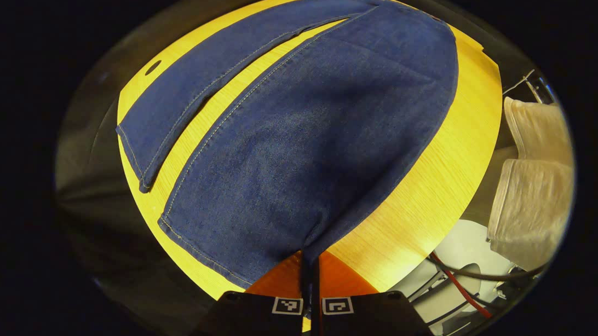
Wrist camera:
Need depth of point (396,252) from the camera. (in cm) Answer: 12.3 cm.
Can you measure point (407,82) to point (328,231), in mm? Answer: 187 mm.
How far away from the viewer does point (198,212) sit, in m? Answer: 0.156 m.
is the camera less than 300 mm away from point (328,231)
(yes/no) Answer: Yes.
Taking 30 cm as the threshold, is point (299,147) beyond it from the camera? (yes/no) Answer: No.
